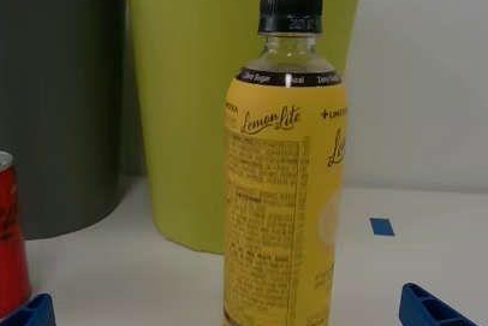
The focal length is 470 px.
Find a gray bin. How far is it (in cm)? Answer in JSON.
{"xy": [43, 66], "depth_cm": 36.6}
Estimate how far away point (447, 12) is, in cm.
48.8
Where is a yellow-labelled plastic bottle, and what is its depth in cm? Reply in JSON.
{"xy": [284, 123], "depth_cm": 21.7}
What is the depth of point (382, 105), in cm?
52.9
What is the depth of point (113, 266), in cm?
38.0
